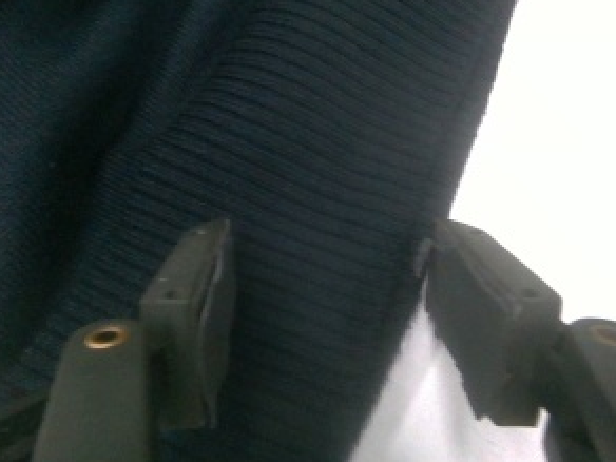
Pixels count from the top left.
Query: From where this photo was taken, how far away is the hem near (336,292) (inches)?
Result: Around 3.9in.
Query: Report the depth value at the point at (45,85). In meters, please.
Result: About 0.110m from the camera.
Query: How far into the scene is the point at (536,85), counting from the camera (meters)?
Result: That's 0.152m.
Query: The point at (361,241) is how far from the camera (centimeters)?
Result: The point at (361,241) sits about 10.1cm away.
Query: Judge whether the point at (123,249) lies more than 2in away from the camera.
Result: yes
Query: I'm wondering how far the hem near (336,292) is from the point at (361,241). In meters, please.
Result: Close to 0.012m.
